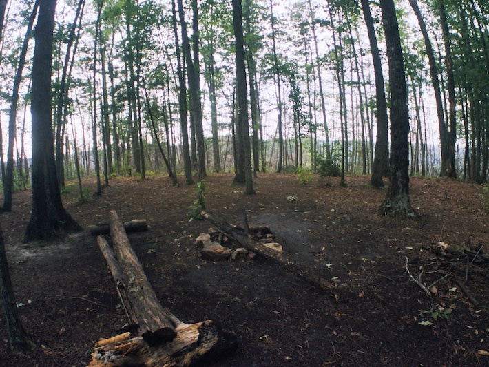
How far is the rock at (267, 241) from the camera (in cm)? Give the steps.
Edges: (260, 241), (274, 239)
True size ≈ 31.1 cm
Apparent size = √((274 − 260)² + (241 − 239)²) = 14 px
Focal length ≈ 280 px
Depth = focal length × true size ÷ apparent size = 280 × 31.1 ÷ 14 = 622.0 cm
